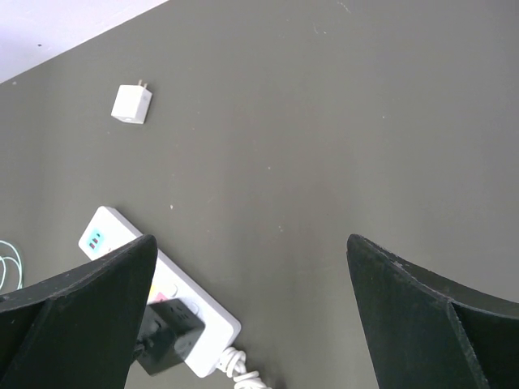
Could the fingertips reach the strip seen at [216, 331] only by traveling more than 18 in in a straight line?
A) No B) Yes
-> A)
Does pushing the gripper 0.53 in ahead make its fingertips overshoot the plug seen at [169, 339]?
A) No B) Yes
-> A)
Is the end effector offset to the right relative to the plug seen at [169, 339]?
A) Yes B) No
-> A)
